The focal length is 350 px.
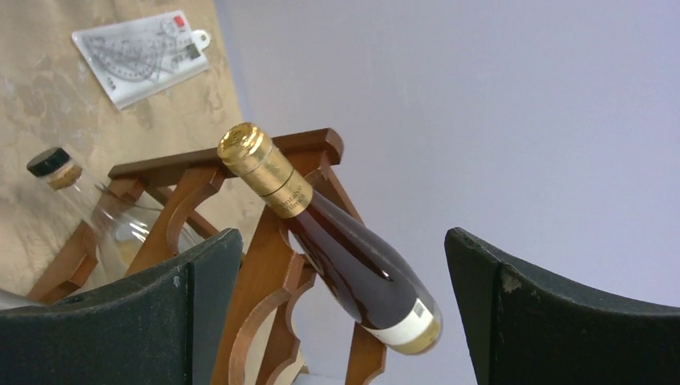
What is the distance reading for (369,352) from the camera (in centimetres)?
35.4

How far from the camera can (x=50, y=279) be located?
301 millimetres

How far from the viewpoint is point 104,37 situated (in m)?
0.379

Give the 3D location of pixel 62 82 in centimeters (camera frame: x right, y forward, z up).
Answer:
(-28.1, 34.1, 11.5)

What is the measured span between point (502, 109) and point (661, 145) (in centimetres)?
18.1

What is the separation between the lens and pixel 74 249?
1.044ft

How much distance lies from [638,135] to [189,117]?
0.570 m

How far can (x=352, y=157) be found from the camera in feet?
1.775

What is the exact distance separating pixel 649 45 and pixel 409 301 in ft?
1.262

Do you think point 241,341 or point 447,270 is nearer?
point 241,341

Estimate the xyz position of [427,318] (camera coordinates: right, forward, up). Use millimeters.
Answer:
(78, 337, -116)

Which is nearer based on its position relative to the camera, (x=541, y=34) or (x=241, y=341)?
(x=241, y=341)

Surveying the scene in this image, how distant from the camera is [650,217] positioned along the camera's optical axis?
42.6cm

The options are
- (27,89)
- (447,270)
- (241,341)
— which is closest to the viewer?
(241,341)

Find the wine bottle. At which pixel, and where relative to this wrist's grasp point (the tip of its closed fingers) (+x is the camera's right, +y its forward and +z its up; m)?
(352, 265), offset (0.006, 0.114, -0.035)

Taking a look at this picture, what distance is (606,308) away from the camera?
62 millimetres

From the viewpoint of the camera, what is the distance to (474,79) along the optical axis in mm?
447

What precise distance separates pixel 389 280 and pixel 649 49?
1.270 ft
